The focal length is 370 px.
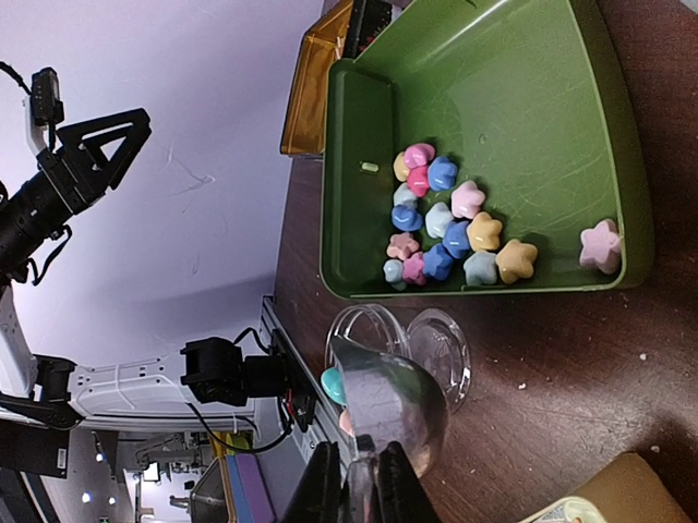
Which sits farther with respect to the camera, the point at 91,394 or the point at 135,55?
the point at 135,55

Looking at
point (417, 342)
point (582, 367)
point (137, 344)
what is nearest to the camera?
point (582, 367)

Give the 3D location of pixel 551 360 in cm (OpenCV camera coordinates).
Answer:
(10.1, 5.2, 16.6)

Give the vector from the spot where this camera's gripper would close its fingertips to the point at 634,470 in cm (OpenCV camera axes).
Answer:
(11.3, 3.2, 1.2)

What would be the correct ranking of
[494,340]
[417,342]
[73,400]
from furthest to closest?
[73,400] > [417,342] > [494,340]

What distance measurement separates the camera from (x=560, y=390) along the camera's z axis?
15.8 cm

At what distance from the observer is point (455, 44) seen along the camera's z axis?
0.767 feet

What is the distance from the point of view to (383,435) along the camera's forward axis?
10.1 centimetres

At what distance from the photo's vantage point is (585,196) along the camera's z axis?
0.152 metres

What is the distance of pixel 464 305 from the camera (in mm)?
230

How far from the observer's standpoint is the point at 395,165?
28.1 cm

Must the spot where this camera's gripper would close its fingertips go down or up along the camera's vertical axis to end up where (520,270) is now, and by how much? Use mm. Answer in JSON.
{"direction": "up", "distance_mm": 49}

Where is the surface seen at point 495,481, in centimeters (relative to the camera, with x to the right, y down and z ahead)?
(8.5, 13.4, 18.5)

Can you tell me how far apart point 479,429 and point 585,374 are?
0.083 meters

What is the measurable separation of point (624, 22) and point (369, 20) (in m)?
0.234

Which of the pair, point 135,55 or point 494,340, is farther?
point 135,55

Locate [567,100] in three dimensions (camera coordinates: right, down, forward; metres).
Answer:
(0.110, -0.082, 0.158)

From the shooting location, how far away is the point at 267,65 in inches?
23.27

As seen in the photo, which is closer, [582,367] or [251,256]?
[582,367]

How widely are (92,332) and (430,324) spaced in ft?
2.121

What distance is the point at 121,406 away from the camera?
1.420ft

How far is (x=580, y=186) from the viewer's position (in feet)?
0.504

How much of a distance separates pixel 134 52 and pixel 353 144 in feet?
1.661

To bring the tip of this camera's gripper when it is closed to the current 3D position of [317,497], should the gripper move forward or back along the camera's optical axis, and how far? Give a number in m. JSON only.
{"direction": "back", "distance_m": 0.028}

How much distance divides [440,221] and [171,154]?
1.714ft

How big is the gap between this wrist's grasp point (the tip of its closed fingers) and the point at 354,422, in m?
0.013

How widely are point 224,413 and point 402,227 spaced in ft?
2.186
